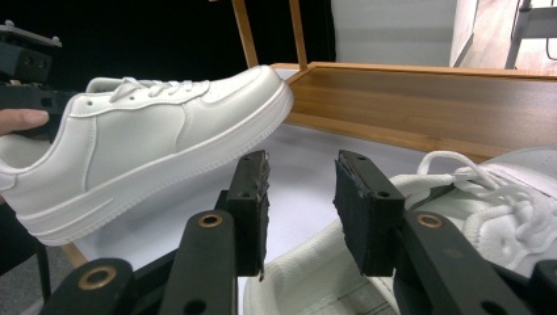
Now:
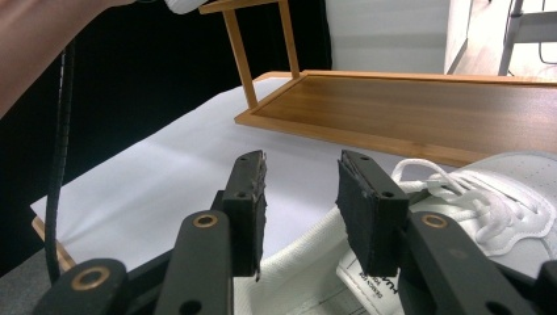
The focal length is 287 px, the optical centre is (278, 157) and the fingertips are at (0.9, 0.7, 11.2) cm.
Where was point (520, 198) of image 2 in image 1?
[554, 194]
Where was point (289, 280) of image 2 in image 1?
[309, 275]
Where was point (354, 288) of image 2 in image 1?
[378, 283]
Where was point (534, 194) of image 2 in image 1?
out of view
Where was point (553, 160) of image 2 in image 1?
out of view
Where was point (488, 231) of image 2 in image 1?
[529, 228]
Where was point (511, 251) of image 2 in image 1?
[550, 248]
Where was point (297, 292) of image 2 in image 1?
[316, 287]
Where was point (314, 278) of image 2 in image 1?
[333, 274]
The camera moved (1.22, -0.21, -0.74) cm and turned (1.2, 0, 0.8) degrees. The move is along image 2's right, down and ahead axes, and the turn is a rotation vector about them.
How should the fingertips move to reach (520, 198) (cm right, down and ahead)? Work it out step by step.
Same point in image 1: (554, 194)
Lens distortion: small
Corrected for the turn = (554, 194) rotated by (-1.2, 0, -0.8) degrees = (555, 196)
Disparity in x = 555 − 520 = 35 px
Pixels from centre = 555 − 278 = 277 px
Depth = (focal length × move right − pixels from centre × move ahead) ÷ disparity = (287 × 1.22 − 277 × (-0.74)) ÷ 35 = (350.14 − (-204.98)) ÷ 35 = 555.12 ÷ 35 = 15.9 cm
Right of the camera ≈ 13.6 cm
Down from the camera ≈ 2.3 cm
Offset = (right, down, depth) − fingertips = (13.6, 2.3, 15.9) − (0.9, 0.7, 11.2) = (12.7, 1.6, 4.7) cm
Between the fingers? no
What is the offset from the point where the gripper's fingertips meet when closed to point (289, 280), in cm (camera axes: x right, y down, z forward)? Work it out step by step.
Same point in image 1: (309, 275)
Lens distortion: small
Corrected for the turn = (309, 275) rotated by (-1.2, 0, -0.8) degrees = (311, 282)
Disparity in x = 311 − 289 = 22 px
Pixels from centre = 311 − 278 = 33 px
Depth = (focal length × move right − pixels from centre × move ahead) ÷ disparity = (287 × 1.22 − 33 × (-0.74)) ÷ 22 = (350.14 − (-24.42)) ÷ 22 = 374.56 ÷ 22 = 17.0 cm
Right of the camera = (x − centre x) × depth ÷ focal length = (289 − 278) × 17.0 ÷ 287 = 0.7 cm
Down from the camera = (y − centre y) × depth ÷ focal length = (280 − 157) × 17.0 ÷ 287 = 7.3 cm
Offset = (right, down, depth) − fingertips = (0.7, 7.3, 17.0) − (0.9, 0.7, 11.2) = (-0.2, 6.6, 5.8) cm
Between the fingers? no
